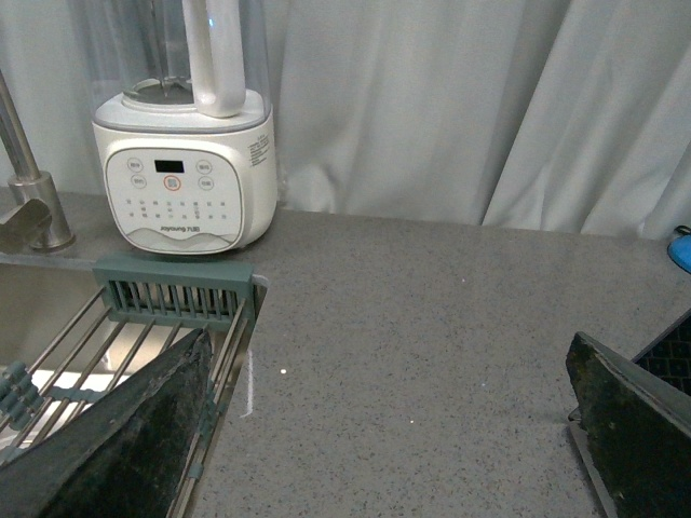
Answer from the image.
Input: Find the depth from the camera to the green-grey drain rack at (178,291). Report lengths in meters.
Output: 0.548 m or so.
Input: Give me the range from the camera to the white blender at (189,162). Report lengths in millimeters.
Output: Close to 459 mm.
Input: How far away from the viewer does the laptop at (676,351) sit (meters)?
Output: About 0.283 m.
